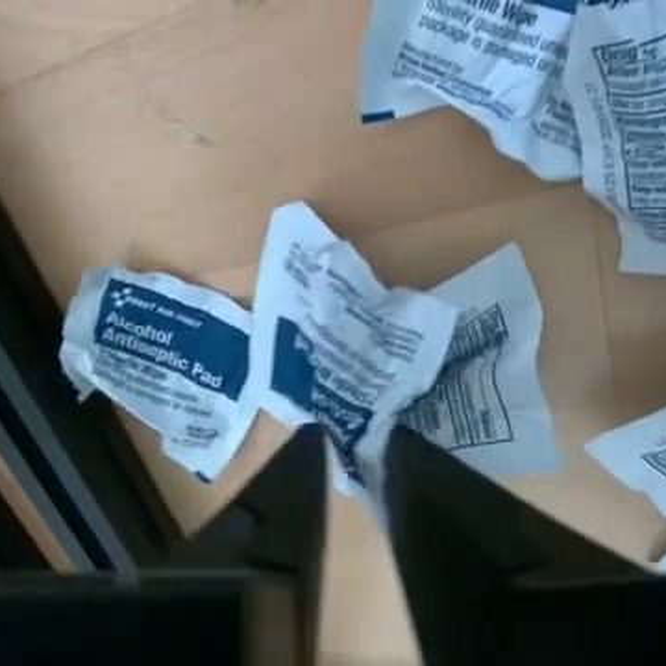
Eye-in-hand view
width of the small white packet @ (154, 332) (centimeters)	5
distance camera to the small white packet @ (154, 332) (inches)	5
